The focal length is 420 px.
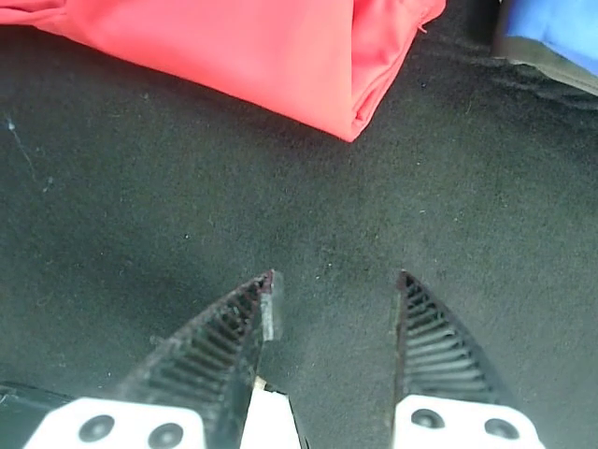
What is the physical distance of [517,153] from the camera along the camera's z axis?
0.225m

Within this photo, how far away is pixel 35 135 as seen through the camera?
0.708 feet

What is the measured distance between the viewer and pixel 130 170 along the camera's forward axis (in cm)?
22.2

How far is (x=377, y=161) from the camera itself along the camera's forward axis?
0.735 feet

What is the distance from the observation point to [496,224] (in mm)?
236

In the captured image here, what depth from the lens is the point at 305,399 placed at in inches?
10.33

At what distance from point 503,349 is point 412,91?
0.534 feet

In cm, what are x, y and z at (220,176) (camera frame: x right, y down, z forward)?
(-4.8, -2.6, 22.4)

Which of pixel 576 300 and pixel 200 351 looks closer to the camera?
pixel 200 351

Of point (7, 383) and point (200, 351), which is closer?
point (200, 351)

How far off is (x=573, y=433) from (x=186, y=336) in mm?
287

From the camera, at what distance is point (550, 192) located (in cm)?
23.1

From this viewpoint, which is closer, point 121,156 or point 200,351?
point 200,351

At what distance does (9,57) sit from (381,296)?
0.752ft

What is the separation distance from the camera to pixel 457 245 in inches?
9.38

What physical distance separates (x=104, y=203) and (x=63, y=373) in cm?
11.0

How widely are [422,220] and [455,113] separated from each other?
0.191 feet

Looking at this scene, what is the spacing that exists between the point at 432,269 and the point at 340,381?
8.9cm

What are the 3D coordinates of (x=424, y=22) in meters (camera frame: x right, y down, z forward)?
(0.054, -0.097, 0.203)

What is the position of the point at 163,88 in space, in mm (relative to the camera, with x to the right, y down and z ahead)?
(-74, -68, 212)

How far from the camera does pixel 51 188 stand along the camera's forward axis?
0.223 metres
